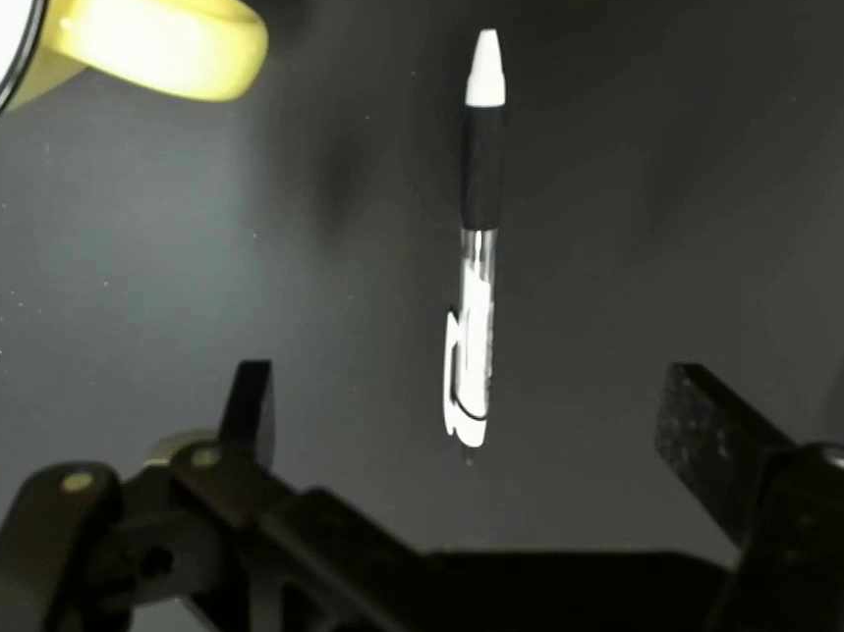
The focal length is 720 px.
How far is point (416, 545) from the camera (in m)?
0.27
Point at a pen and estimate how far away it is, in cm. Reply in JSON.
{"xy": [470, 322], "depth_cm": 22.4}
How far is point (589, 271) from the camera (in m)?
0.22
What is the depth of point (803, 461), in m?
0.12
